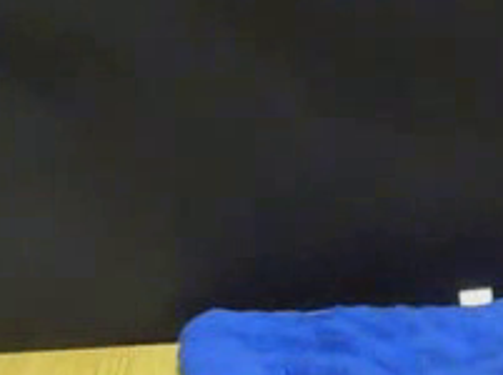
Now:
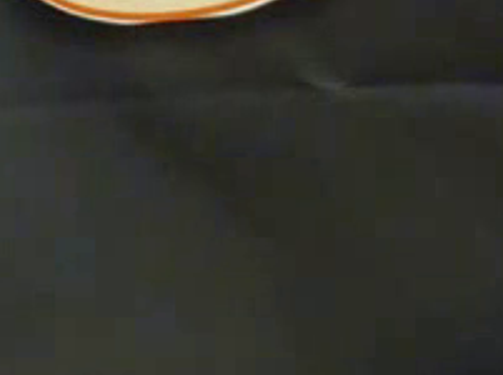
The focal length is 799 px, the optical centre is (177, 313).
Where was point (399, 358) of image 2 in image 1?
[209, 243]
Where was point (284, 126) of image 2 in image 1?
[77, 7]
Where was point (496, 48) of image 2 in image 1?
out of view
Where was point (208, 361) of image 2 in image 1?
[14, 251]
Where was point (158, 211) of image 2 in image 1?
out of view
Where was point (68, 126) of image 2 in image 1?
out of view
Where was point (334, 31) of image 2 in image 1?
out of view
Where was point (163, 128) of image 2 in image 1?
out of view
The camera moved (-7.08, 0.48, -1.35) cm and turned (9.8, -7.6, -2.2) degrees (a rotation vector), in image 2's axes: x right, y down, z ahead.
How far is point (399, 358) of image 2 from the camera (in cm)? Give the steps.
In image 1: (209, 243)
Lens distortion: too large to triangulate
Depth by eye ≈ 62.8 cm
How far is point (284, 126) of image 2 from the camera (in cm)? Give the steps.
In image 1: (77, 7)
Lens distortion: too large to triangulate
Depth by eye ≈ 58.7 cm
